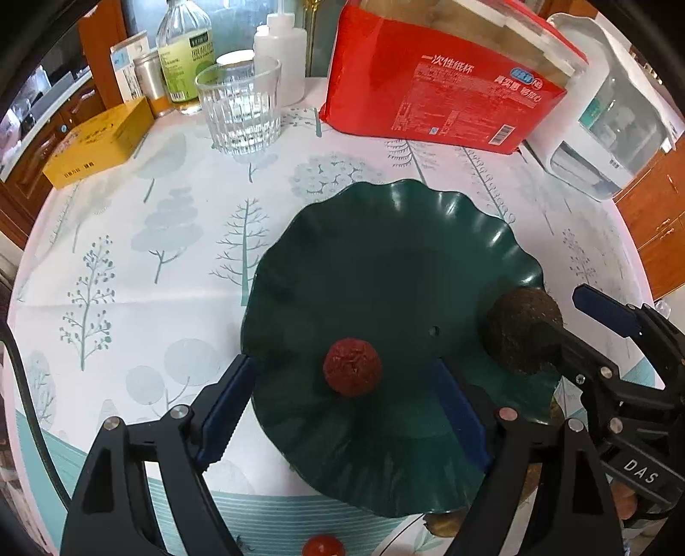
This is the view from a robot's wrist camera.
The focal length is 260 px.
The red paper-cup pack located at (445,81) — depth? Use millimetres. 173 mm
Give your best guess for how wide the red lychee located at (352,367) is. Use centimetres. 3 cm
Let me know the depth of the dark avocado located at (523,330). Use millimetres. 131 mm
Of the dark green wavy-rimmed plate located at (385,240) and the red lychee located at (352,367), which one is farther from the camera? The dark green wavy-rimmed plate
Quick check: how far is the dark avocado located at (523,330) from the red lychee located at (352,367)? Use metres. 0.11 m
